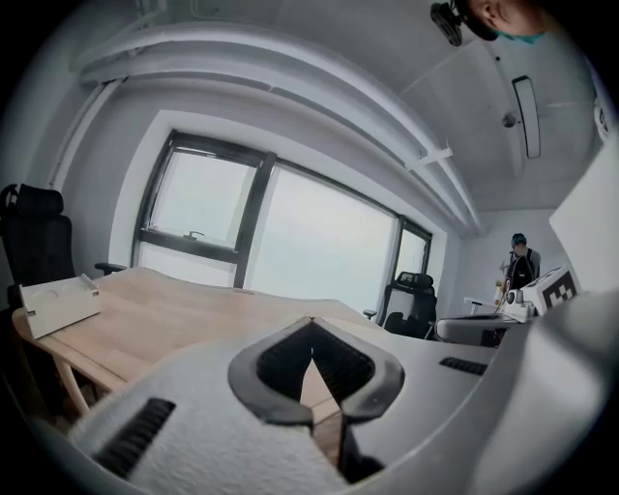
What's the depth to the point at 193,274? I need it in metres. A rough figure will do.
approx. 0.96 metres
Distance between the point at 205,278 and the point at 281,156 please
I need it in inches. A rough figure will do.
approx. 47 inches
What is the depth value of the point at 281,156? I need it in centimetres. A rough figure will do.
approx. 112 centimetres
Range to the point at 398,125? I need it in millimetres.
approx. 785 millimetres
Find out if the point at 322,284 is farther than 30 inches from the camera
yes
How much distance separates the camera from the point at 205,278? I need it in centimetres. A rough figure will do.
approx. 100 centimetres
